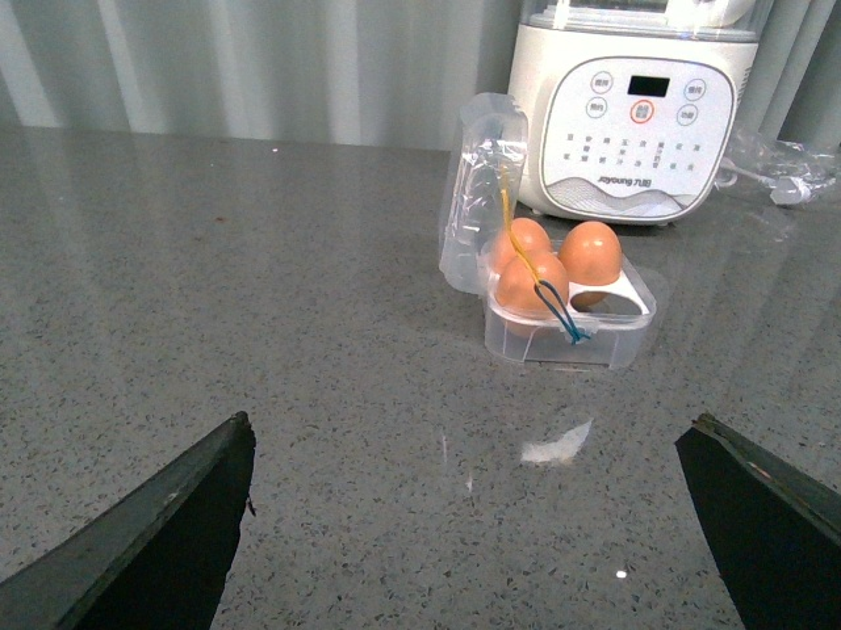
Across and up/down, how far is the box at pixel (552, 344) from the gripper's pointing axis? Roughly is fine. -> It's 7 centimeters to the right and 10 centimeters down in the gripper's frame.
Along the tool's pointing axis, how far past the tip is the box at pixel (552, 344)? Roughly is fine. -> Around 18 centimeters to go.
